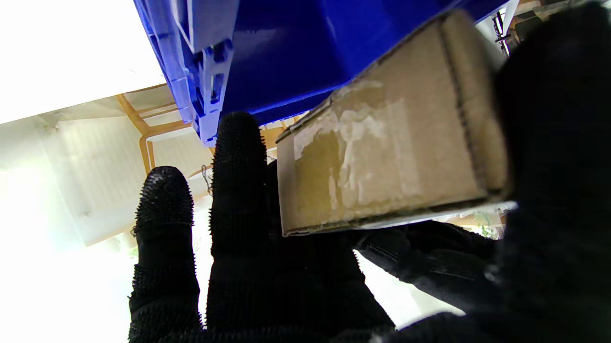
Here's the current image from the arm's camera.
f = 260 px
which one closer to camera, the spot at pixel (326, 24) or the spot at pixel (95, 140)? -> the spot at pixel (326, 24)
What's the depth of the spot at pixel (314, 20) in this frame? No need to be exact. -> Somewhere near 29 centimeters.
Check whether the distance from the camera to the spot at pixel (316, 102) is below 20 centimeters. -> No.
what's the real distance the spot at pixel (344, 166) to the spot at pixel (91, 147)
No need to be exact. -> About 65 centimeters, straight-line.
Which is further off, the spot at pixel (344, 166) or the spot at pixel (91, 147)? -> The spot at pixel (91, 147), by depth.
